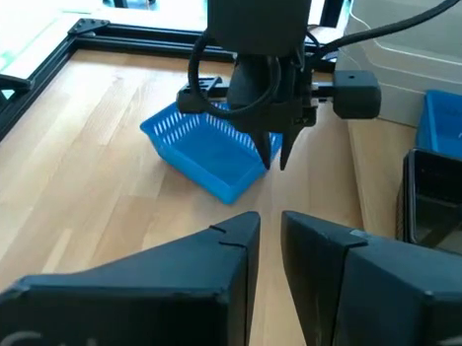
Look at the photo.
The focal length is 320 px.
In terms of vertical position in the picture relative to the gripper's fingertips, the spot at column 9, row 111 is further up.
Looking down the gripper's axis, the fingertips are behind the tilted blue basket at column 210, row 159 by 34 cm.
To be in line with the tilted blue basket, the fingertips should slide 6 cm left.
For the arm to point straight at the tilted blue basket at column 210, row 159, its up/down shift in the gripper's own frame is 8 cm down.
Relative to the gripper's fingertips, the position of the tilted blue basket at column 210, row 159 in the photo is higher.
